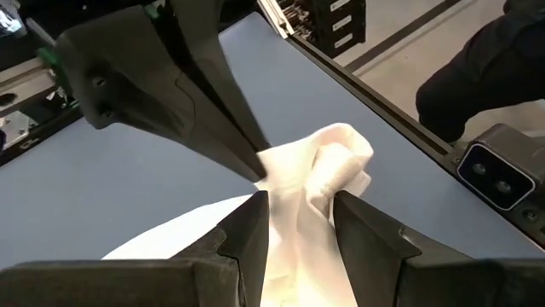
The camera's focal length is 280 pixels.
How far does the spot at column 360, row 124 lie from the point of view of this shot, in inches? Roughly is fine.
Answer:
11 inches
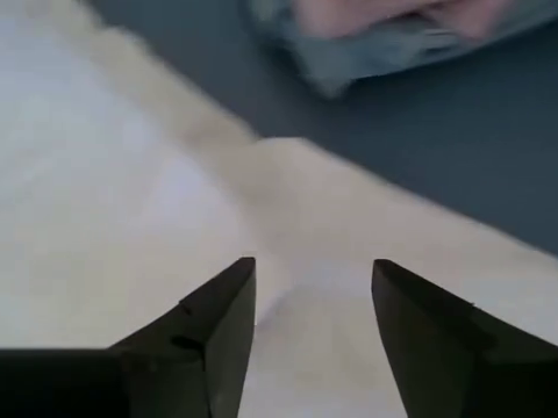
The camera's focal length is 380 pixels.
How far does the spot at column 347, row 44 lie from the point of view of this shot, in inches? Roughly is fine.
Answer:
8 inches
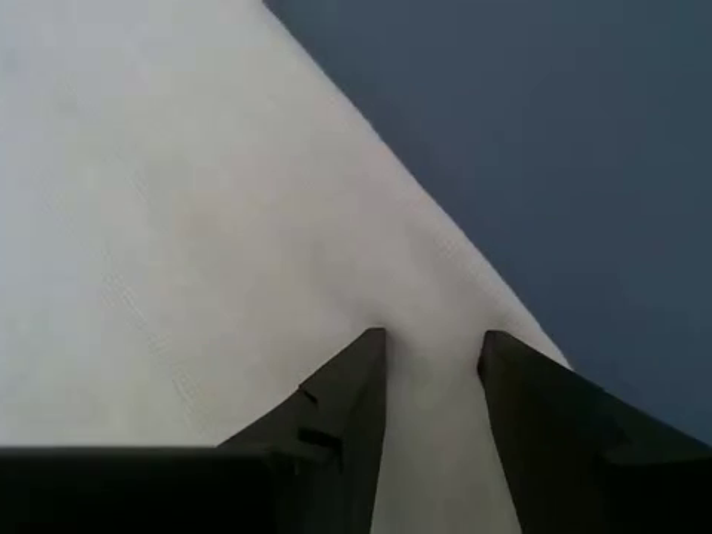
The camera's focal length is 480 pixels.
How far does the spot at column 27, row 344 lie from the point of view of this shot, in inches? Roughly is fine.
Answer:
5 inches
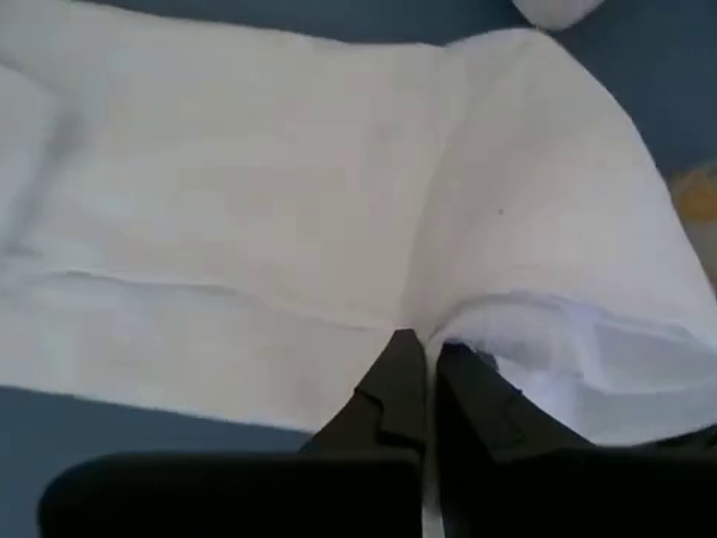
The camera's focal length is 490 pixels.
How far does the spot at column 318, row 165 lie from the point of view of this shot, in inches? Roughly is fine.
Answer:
11 inches
